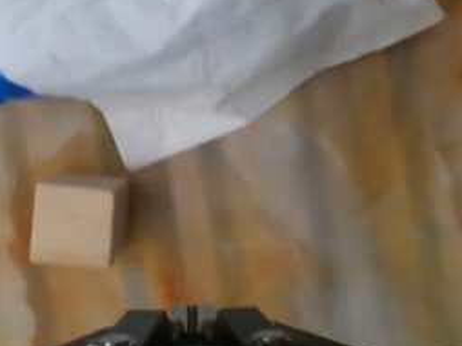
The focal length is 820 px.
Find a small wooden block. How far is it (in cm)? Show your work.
Pixel: (82, 201)
Edges: (32, 216), (127, 223)
Apparent size = sqrt((127 - 32)**2 + (223 - 216)**2) = 95 px
Real size ~ 3.6 cm
Distance = focal length * real size / apparent size = 820 * 3.6 / 95 = 31.1 cm
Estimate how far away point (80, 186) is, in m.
0.31
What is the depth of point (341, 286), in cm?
33.1
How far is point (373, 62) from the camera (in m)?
0.32
